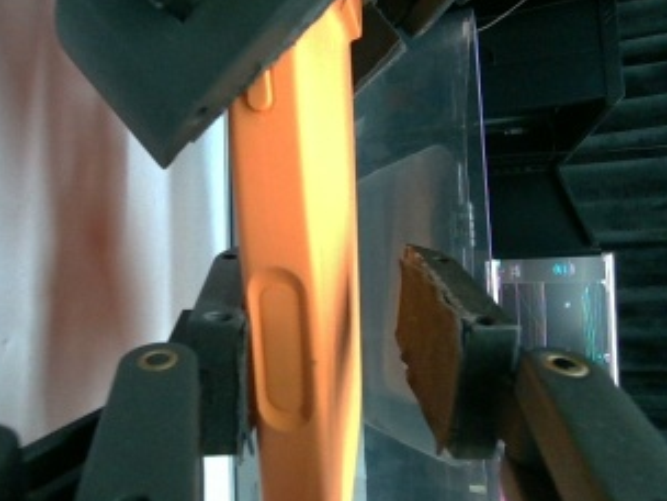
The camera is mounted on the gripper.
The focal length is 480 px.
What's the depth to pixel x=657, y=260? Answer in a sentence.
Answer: Pixel x=657, y=260 sits about 201.1 centimeters away.
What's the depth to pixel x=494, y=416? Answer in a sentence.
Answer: Pixel x=494, y=416 sits about 7.8 centimeters away.
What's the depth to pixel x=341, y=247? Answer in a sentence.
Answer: Pixel x=341, y=247 sits about 8.6 centimeters away.
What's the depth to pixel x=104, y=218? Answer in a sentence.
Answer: Pixel x=104, y=218 sits about 12.2 centimeters away.
